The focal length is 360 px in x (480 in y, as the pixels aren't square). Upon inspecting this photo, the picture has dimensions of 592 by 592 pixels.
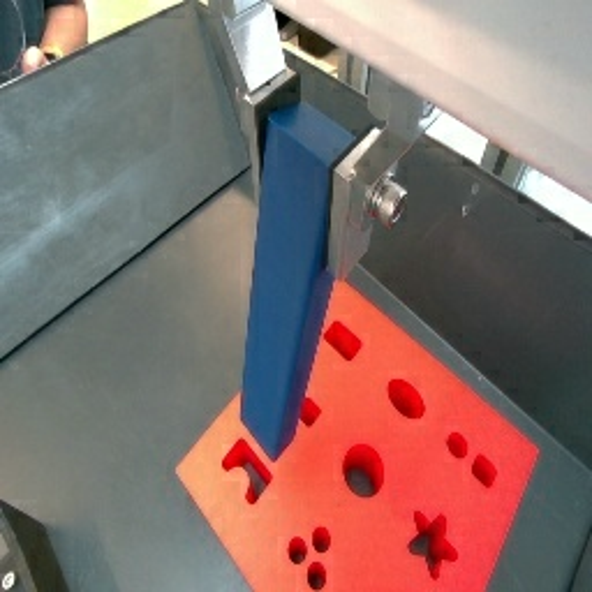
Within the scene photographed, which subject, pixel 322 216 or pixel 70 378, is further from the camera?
pixel 70 378

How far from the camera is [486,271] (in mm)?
372

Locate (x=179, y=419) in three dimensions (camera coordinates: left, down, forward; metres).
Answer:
(0.119, 0.100, 0.388)

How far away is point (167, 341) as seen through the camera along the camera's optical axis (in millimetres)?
434

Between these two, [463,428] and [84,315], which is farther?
[84,315]

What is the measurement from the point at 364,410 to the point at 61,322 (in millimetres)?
379

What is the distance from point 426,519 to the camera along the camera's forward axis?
0.957 feet

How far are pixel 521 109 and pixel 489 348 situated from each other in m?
0.382

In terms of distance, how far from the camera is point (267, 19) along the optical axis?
0.392 feet

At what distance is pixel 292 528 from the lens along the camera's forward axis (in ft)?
0.951

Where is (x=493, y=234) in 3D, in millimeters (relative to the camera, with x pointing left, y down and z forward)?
(-204, -46, 357)

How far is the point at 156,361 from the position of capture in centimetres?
42.2

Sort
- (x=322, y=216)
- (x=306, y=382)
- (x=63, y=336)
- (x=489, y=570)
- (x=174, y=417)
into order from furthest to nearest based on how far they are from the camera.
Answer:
(x=63, y=336), (x=174, y=417), (x=489, y=570), (x=306, y=382), (x=322, y=216)

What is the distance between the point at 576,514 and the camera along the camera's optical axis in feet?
1.102

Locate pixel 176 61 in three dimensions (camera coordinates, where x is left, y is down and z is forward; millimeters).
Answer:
(167, -261, 532)

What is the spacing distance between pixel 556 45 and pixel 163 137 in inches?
21.05

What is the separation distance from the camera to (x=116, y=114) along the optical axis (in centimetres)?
49.2

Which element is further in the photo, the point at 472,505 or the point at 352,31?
the point at 472,505

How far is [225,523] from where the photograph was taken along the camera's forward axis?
292mm

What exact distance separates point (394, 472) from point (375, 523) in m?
0.037

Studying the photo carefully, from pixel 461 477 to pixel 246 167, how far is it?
440mm

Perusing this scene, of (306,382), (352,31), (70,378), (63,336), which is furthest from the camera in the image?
(63,336)

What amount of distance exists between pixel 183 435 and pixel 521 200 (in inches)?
14.79
